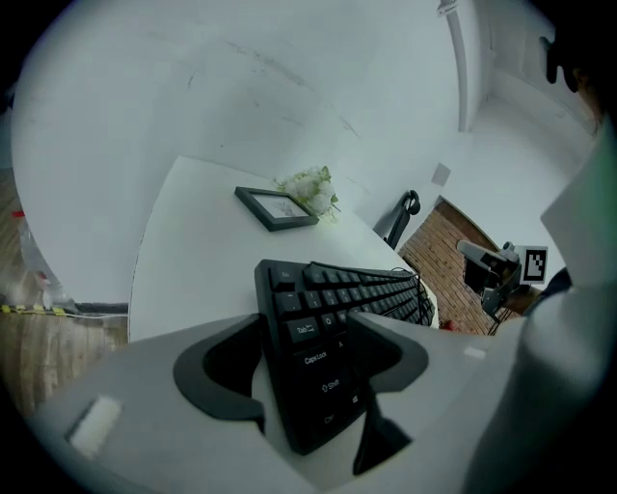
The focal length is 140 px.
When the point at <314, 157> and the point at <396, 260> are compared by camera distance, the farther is the point at <396, 260>.
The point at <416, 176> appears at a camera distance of ninety-six centimetres.
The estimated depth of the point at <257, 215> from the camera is twenty-two centimetres.
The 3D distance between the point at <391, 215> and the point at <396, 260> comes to eighty-six centimetres.
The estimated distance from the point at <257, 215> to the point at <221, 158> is twenty-four centimetres.
